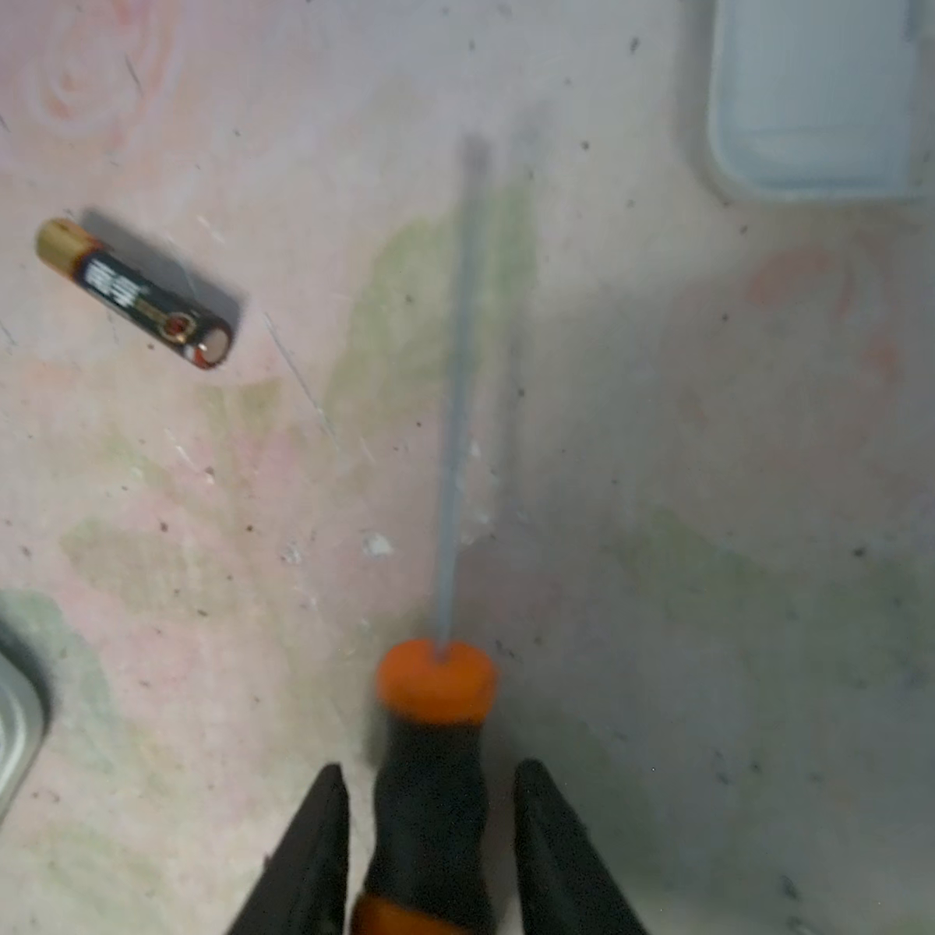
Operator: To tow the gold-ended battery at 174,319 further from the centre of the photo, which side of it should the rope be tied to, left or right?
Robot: left
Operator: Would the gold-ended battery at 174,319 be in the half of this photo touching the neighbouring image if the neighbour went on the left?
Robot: yes
